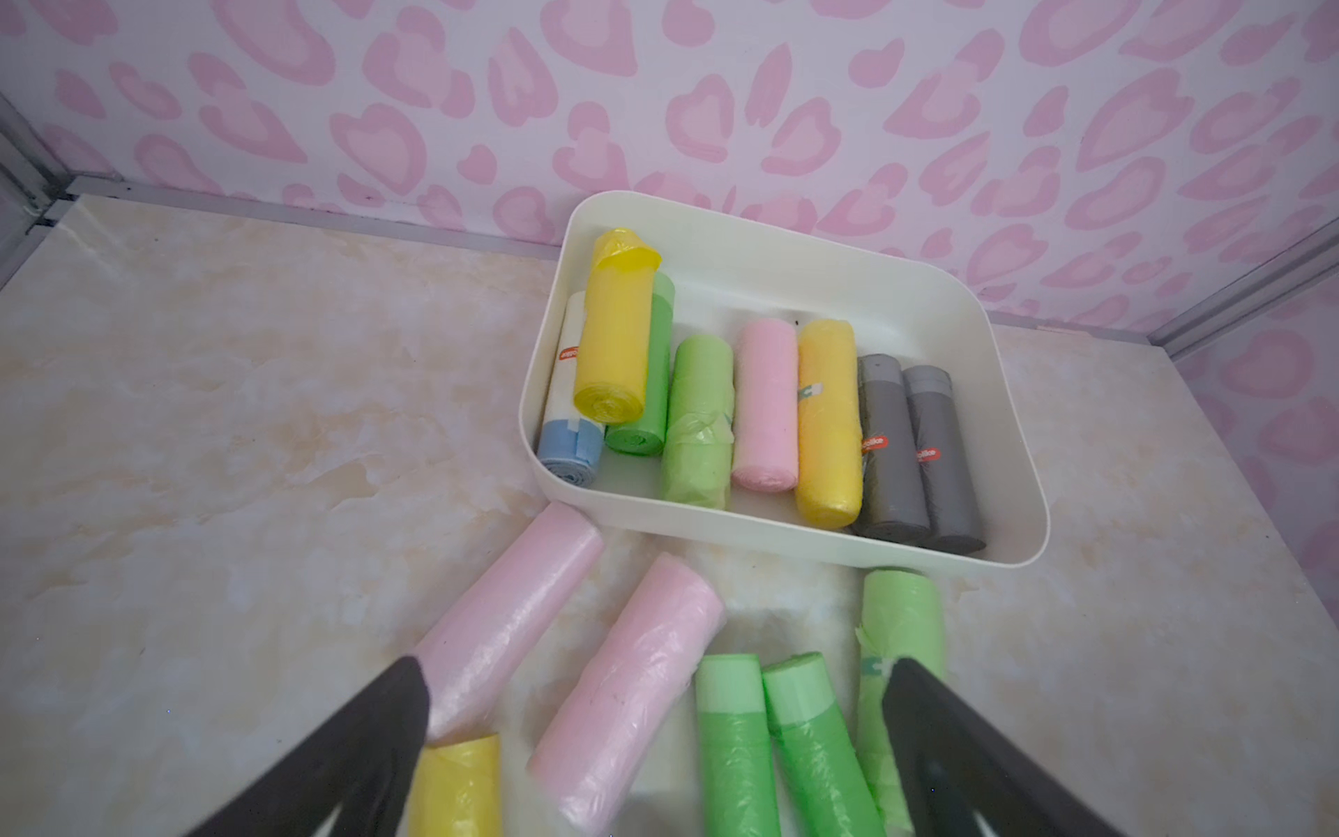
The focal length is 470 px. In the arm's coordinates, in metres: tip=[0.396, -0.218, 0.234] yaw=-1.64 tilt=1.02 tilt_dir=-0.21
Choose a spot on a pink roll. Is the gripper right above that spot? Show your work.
Pink roll: pixel (593, 748)
Going straight down, the gripper lands at: (583, 705)
Error right in the picture ≈ 0.006 m
Error up in the picture ≈ -0.018 m
Picture right, in the arm's axes = (cos(yaw), sin(yaw)) = (cos(-1.64), sin(-1.64)) = (-0.069, -0.998)
Picture up, in the arm's axes = (-sin(yaw), cos(yaw)) = (0.998, -0.069)
Move = error right × picture right + error up × picture up = 0.006 × (-0.069, -0.998) + (-0.018) × (0.998, -0.069) = (-0.018, -0.005) m
Target = tip + move = (0.396, -0.218) + (-0.018, -0.005) = (0.378, -0.223) m
Distance to move = √((-0.018)² + (-0.005)²) = 0.019 m
Lined up (within 0.02 m)? 0.019 < 0.02, so yes
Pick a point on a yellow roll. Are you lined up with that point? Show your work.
Yellow roll: pixel (616, 335)
Going straight down, the gripper lands at: (583, 705)
Error right in the picture ≈ 0.004 m
Error up in the picture ≈ 0.198 m
Picture right, in the arm's axes = (cos(yaw), sin(yaw)) = (cos(-1.64), sin(-1.64)) = (-0.069, -0.998)
Picture up, in the arm's axes = (-sin(yaw), cos(yaw)) = (0.998, -0.069)
Move = error right × picture right + error up × picture up = 0.004 × (-0.069, -0.998) + 0.198 × (0.998, -0.069) = (0.197, -0.018) m
Target = tip + move = (0.396, -0.218) + (0.197, -0.018) = (0.593, -0.236) m
Distance to move = √(0.197² + (-0.018)²) = 0.198 m
Lined up (within 0.02 m)? 0.198 ≥ 0.02, so no
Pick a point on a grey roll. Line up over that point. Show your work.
Grey roll: pixel (950, 495)
Going straight down, the gripper lands at: (583, 705)
Error right in the picture ≈ 0.265 m
Error up in the picture ≈ 0.126 m
Picture right, in the arm's axes = (cos(yaw), sin(yaw)) = (cos(-1.64), sin(-1.64)) = (-0.069, -0.998)
Picture up, in the arm's axes = (-sin(yaw), cos(yaw)) = (0.998, -0.069)
Move = error right × picture right + error up × picture up = 0.265 × (-0.069, -0.998) + 0.126 × (0.998, -0.069) = (0.107, -0.273) m
Target = tip + move = (0.396, -0.218) + (0.107, -0.273) = (0.503, -0.491) m
Distance to move = √(0.107² + (-0.273)²) = 0.293 m
Lined up before moving (within 0.02 m)? 0.293 ≥ 0.02, so no
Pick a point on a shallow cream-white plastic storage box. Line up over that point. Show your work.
Shallow cream-white plastic storage box: pixel (746, 268)
Going straight down, the gripper lands at: (583, 705)
Error right in the picture ≈ 0.127 m
Error up in the picture ≈ 0.328 m
Picture right, in the arm's axes = (cos(yaw), sin(yaw)) = (cos(-1.64), sin(-1.64)) = (-0.069, -0.998)
Picture up, in the arm's axes = (-sin(yaw), cos(yaw)) = (0.998, -0.069)
Move = error right × picture right + error up × picture up = 0.127 × (-0.069, -0.998) + 0.328 × (0.998, -0.069) = (0.319, -0.149) m
Target = tip + move = (0.396, -0.218) + (0.319, -0.149) = (0.715, -0.367) m
Distance to move = √(0.319² + (-0.149)²) = 0.352 m
Lined up before moving (within 0.02 m)? 0.352 ≥ 0.02, so no
